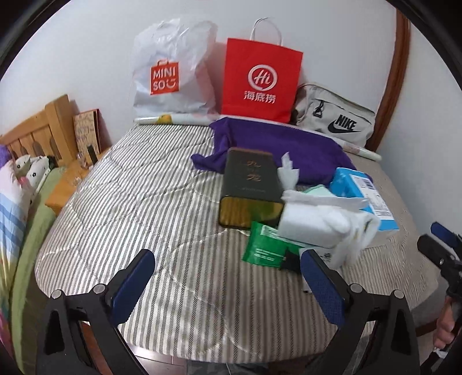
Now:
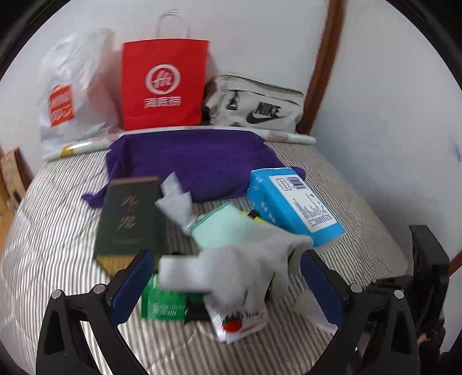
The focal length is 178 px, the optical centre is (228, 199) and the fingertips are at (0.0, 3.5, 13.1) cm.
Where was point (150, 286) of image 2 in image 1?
[258, 232]
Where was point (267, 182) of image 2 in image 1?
[348, 178]
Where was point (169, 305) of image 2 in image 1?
[269, 252]
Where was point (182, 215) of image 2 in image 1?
[291, 184]
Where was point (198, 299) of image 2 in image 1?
[296, 250]
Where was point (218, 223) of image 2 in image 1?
[320, 194]
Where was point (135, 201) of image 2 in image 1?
[258, 165]
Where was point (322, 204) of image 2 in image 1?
[385, 205]
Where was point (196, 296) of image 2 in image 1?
[294, 247]
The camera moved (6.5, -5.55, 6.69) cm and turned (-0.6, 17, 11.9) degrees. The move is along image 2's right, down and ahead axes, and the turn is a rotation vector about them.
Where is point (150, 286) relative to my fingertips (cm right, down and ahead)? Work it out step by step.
In image 1: (258, 232)
Lens distortion: too large to triangulate
Estimated depth: about 16.7 cm
Right of the camera: about -8.6 cm
Down from the camera: about 9.6 cm
From the fingertips = (right, down, depth) - fingertips = (-8.6, 9.6, 16.7) - (0.0, 3.5, 13.1) = (-8.6, 6.1, 3.6) cm
Between the fingers? no
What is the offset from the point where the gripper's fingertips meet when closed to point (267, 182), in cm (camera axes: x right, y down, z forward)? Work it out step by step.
In image 1: (348, 178)
Lens distortion: too large to triangulate
Estimated depth: about 26.5 cm
Right of the camera: about 6.0 cm
Down from the camera: about -2.6 cm
From the fingertips = (right, down, depth) - fingertips = (6.0, -2.6, 26.5) - (0.0, 3.5, 13.1) = (6.0, -6.1, 13.4) cm
Between the fingers? no
